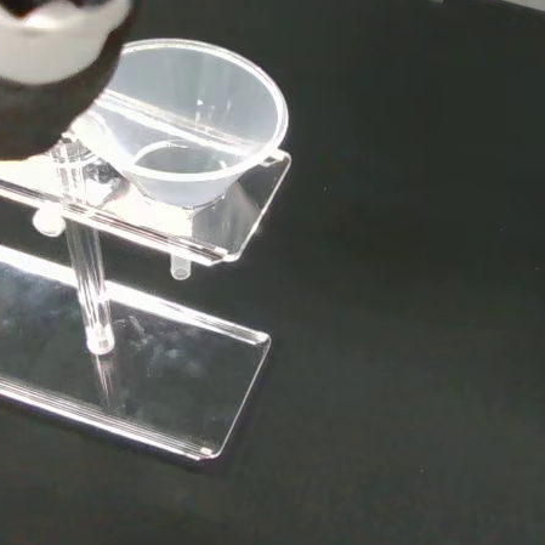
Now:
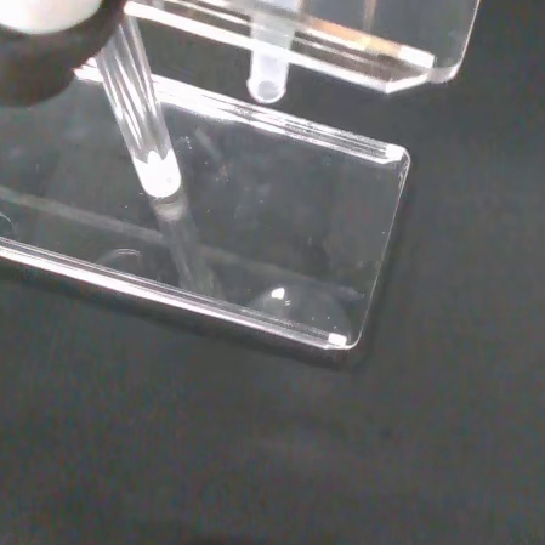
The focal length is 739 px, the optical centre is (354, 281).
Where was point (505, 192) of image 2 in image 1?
[333, 366]
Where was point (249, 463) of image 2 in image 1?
[131, 531]
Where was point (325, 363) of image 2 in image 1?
[195, 469]
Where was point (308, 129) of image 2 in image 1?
[206, 319]
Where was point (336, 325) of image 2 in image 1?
[205, 442]
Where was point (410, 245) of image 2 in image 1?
[265, 395]
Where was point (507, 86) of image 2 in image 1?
[342, 302]
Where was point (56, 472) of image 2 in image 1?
out of view
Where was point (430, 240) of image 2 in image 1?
[279, 393]
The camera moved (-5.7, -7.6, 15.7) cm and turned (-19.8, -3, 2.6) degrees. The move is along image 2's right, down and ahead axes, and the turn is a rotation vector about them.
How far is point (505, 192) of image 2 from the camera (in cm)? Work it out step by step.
Same point in image 1: (333, 366)
Lens distortion: small
Without the rotation = (333, 366) rotated by (19.8, 3, -2.6) degrees = (370, 107)
Shift in x = 370 - 505 = -135 px
Pixels from centre = 370 - 354 = 16 px
Depth = (focal length × move right - pixels from centre × move ahead) / shift = (739 × (-5.7) - 16 × 15.7) / (-135) = (-4212.3 - 251.2) / (-135) = -4463.5 / (-135) = 33.1 cm
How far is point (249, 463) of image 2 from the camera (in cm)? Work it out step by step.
Same point in image 1: (131, 531)
Lens distortion: small
Without the rotation = (131, 531) rotated by (19.8, 3, -2.6) degrees = (189, 273)
Shift in y = 273 - 463 = -190 px
Pixels from centre = 273 - 281 = -8 px
Depth = (focal length × move down - pixels from centre × move ahead) / shift = (739 × (-7.6) - (-8) × 15.7) / (-190) = (-5616.4 - (-125.6)) / (-190) = -5490.8 / (-190) = 28.9 cm
